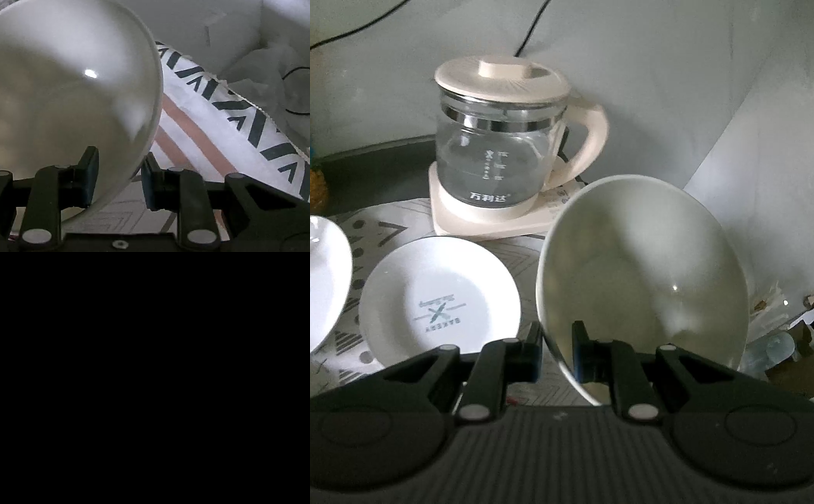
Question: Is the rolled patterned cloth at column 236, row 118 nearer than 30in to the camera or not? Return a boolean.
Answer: true

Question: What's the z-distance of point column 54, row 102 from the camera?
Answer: 7.5in

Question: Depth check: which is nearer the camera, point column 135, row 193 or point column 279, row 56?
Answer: point column 135, row 193

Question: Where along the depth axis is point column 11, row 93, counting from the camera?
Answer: 7.0in

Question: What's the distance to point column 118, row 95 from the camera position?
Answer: 7.1in

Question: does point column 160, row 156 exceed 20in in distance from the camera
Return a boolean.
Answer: false

